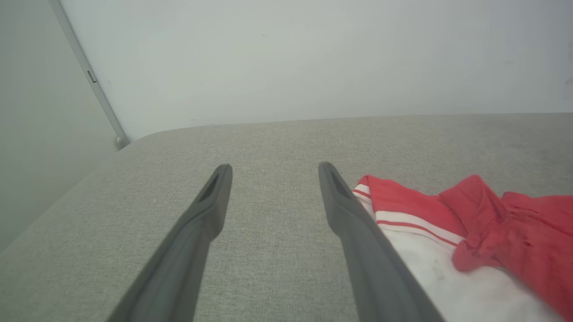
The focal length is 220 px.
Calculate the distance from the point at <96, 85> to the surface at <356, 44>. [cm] 81.1 cm.
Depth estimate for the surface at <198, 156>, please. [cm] 37.2 cm.
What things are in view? Gripper fingers, red and white cloth, grey surface, pale walls
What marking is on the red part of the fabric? It has a white stripe running near its edge.
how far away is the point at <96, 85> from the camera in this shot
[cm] 68.6 cm.
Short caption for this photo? Crumpled cloth beside an open gripper
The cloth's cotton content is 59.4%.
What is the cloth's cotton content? 59.4%
